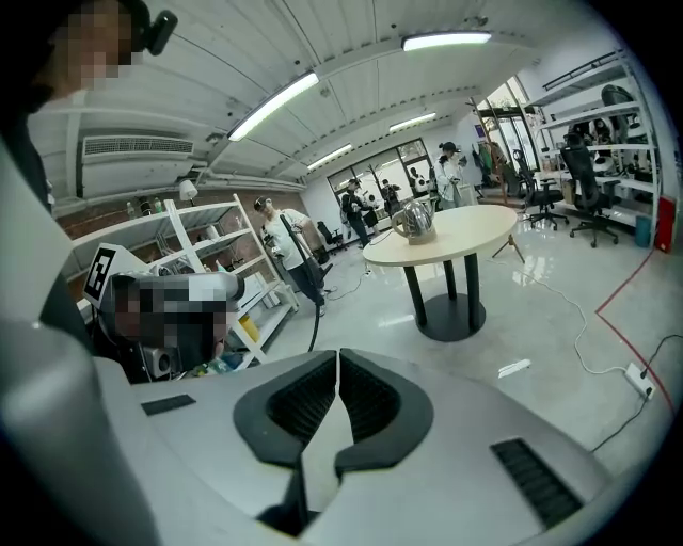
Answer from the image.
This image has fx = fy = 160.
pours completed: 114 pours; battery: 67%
**I'm trying to tell which is farther from the camera, point (287, 154) or point (391, 274).**
Point (287, 154)

**I need the actual distance from the kettle located at (411, 221) to point (354, 170), not the on-screen one.**
Approx. 5.29 meters

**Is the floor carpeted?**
No, it's smooth and shiny.

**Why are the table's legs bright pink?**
They're black, not pink.

**Estimate how far from the lens the kettle located at (411, 221) is.**
Approx. 0.79 meters

**Report the depth value at point (453, 276).**
Approx. 1.25 meters

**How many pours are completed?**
114 pours.

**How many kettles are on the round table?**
There is one kettle on the table.

